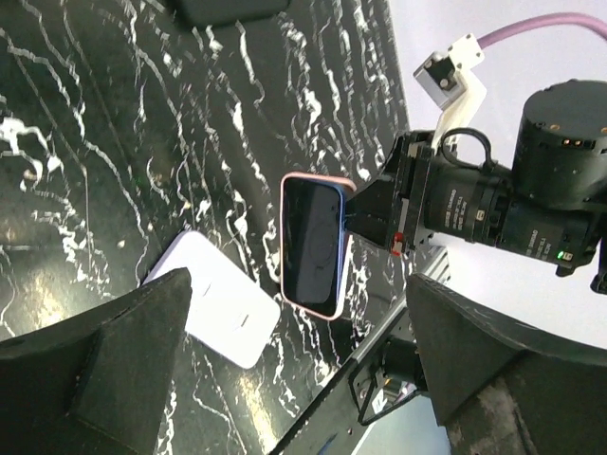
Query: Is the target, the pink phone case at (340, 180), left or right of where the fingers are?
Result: Right
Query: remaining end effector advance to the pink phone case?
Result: ~17.4 centimetres
